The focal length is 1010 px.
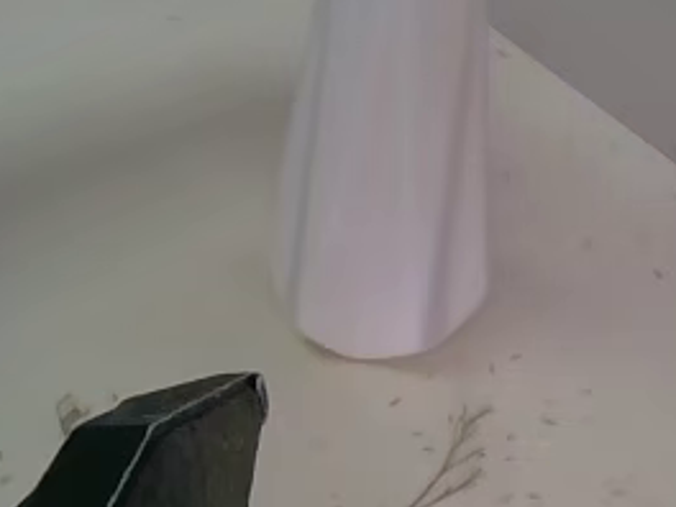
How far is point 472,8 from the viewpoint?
0.290 metres

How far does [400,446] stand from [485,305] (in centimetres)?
8.0

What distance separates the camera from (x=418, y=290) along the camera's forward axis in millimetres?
335

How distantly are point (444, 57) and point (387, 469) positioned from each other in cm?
13.0

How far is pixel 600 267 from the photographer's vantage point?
412 mm

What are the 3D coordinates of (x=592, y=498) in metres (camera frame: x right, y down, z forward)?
(0.083, 0.080, 0.319)

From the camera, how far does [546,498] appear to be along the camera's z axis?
31.8 cm

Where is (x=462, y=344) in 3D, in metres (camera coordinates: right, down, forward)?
(0.046, 0.033, 0.369)

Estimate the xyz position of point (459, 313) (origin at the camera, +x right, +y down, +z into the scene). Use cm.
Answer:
(4.4, 2.1, 35.8)

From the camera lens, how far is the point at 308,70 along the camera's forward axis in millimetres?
316

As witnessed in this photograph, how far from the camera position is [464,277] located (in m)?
0.351

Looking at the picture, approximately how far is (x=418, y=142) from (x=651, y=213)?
0.183 m

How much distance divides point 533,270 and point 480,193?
0.083 m

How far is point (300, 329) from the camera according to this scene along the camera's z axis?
0.355 meters

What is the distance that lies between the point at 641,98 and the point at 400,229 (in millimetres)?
257

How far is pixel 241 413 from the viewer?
3.88 inches

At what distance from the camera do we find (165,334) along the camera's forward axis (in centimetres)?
36.2
